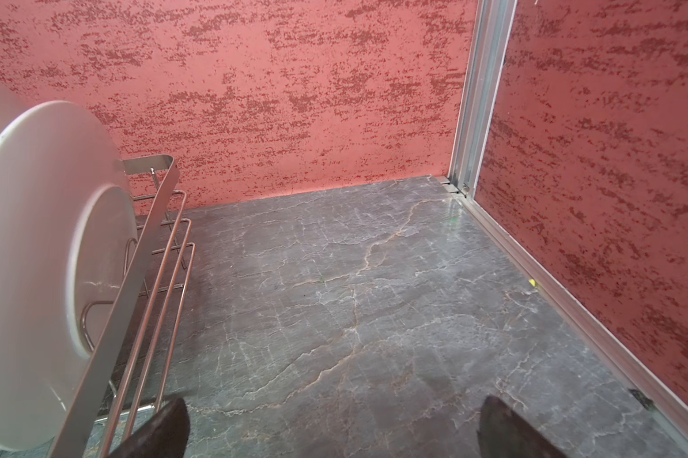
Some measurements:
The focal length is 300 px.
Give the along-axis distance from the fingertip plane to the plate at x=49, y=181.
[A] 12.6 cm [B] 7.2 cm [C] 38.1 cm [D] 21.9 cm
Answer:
B
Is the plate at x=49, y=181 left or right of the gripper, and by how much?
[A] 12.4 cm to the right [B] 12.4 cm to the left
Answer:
B
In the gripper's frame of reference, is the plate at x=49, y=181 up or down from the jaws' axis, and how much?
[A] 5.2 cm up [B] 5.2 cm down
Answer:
A
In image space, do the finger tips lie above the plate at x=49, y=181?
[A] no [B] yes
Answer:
A
